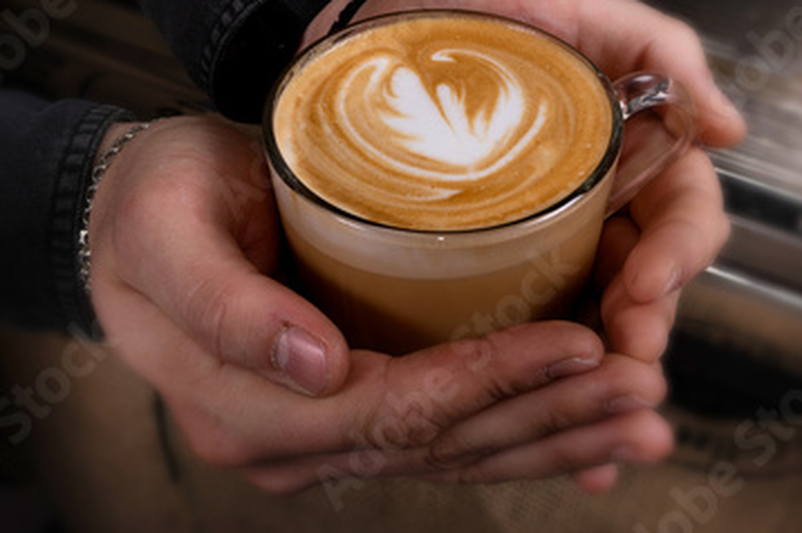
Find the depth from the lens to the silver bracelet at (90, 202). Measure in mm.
The silver bracelet at (90, 202) sits 515 mm from the camera.
